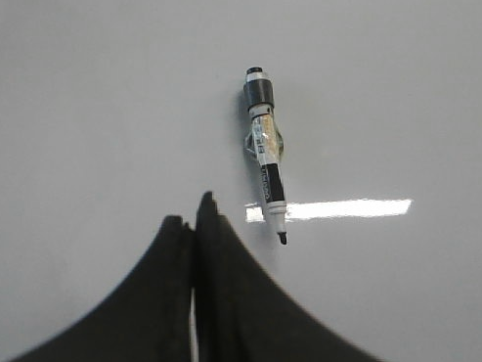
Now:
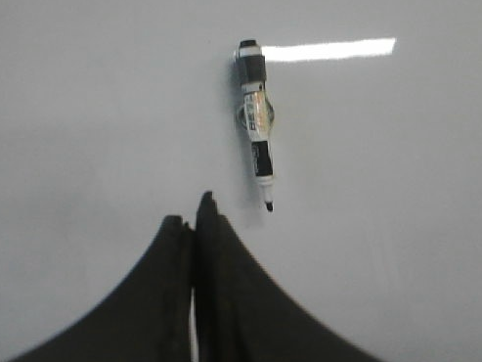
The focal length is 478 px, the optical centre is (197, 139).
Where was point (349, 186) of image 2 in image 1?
[368, 222]
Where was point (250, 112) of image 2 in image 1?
[259, 135]
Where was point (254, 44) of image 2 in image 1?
[260, 71]
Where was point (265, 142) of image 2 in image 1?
[275, 165]
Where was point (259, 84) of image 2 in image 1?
[267, 107]
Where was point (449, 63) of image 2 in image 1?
[454, 95]
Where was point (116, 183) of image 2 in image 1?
[119, 218]
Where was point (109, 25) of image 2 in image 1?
[122, 62]
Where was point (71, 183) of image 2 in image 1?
[72, 217]
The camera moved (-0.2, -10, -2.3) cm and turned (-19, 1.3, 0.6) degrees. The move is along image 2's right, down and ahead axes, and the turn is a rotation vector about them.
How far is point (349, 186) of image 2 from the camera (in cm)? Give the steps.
Same point in image 1: (368, 222)
Lens distortion: small
Corrected for the turn = (368, 222) rotated by (19, -1.3, -0.6) degrees = (356, 60)
Disparity in y = 60 - 186 = -126 px
Pixels from centre = 60 - 139 = -79 px
Depth = (focal length * move down - pixels from centre * move ahead) / disparity = (478 * (-10) - (-79) * (-2.3)) / (-126) = (-4780 - 181.7) / (-126) = -4961.7 / (-126) = 39.4 cm
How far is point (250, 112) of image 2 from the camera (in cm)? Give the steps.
Same point in image 1: (259, 135)
Lens distortion: small
Corrected for the turn = (259, 135) rotated by (19, -1.3, -0.6) degrees = (250, -30)
Disparity in y = -30 - 112 = -142 px
Pixels from centre = -30 - 139 = -169 px
Depth = (focal length * move down - pixels from centre * move ahead) / disparity = (478 * (-10) - (-169) * (-2.3)) / (-142) = (-4780 - 388.7) / (-142) = -5168.7 / (-142) = 36.4 cm
